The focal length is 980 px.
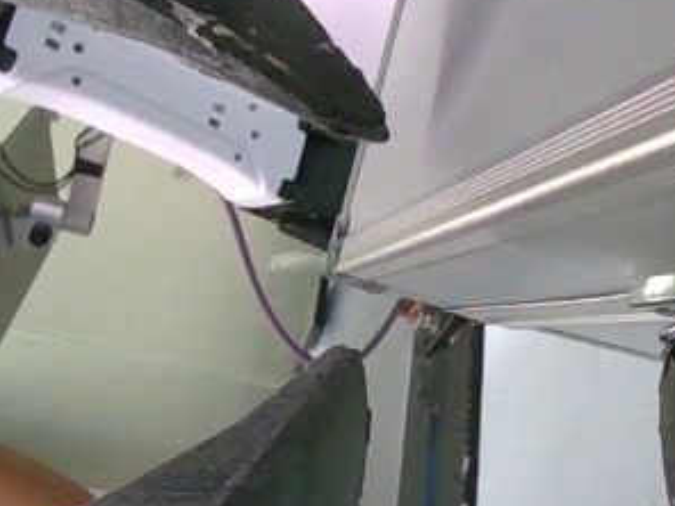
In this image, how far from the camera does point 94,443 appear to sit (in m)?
2.13

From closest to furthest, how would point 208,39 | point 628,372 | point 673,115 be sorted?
point 673,115 < point 208,39 < point 628,372

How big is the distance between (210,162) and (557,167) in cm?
52.9

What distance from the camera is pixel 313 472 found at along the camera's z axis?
0.353ft

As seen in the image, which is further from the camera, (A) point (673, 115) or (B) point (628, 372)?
(B) point (628, 372)

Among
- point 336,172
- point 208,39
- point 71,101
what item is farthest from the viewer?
point 336,172

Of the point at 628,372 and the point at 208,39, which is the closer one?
the point at 208,39

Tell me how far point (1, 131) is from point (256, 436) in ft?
3.92

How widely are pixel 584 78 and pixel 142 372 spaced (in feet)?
6.56

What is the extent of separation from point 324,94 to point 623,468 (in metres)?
0.27

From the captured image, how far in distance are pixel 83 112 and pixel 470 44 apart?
0.47m

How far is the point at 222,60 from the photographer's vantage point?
18.7 centimetres

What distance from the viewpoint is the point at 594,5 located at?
12.0cm

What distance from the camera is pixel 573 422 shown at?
0.46 meters

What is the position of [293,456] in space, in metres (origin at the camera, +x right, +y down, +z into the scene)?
(-0.004, 0.020, 0.100)

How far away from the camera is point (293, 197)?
660 mm

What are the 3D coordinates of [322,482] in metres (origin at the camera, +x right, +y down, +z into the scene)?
(-0.001, 0.025, 0.111)

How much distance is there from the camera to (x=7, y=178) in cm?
113.7

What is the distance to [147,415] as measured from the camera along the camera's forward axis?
6.914ft

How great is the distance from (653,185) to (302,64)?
10.3 cm

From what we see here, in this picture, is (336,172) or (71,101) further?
(336,172)

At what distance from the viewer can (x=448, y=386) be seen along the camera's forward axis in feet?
2.14

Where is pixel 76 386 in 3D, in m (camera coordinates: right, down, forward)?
(-0.502, 0.263, 2.060)
